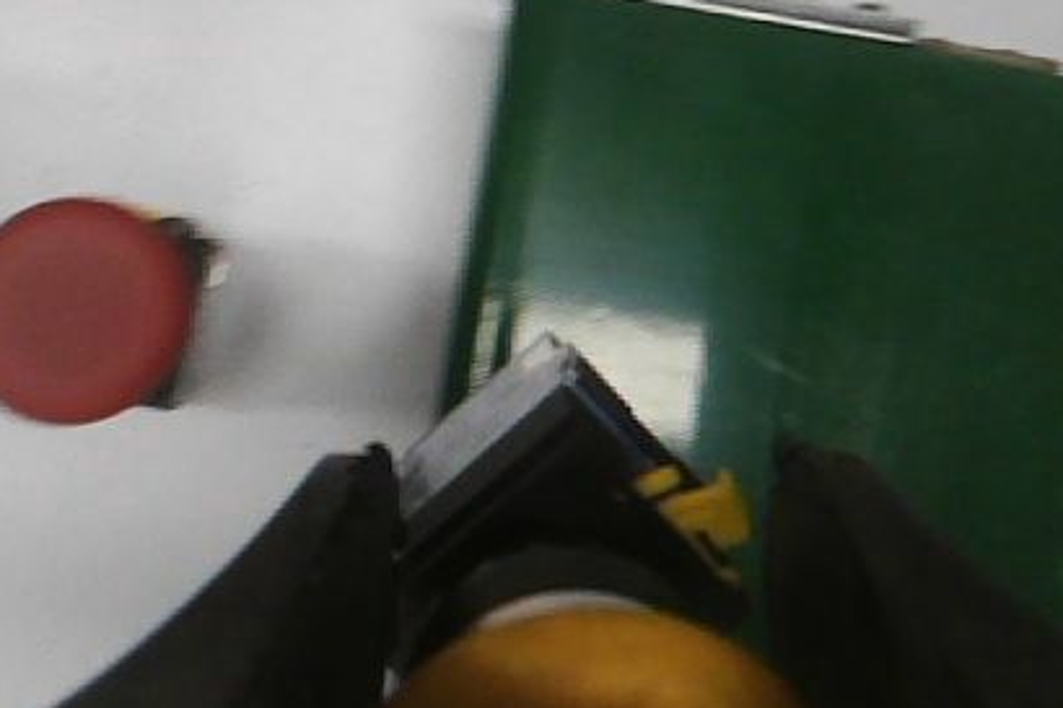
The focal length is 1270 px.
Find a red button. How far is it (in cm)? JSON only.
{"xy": [76, 294], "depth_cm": 21.8}
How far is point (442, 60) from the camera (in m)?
0.307
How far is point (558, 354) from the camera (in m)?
0.138
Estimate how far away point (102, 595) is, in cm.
28.6
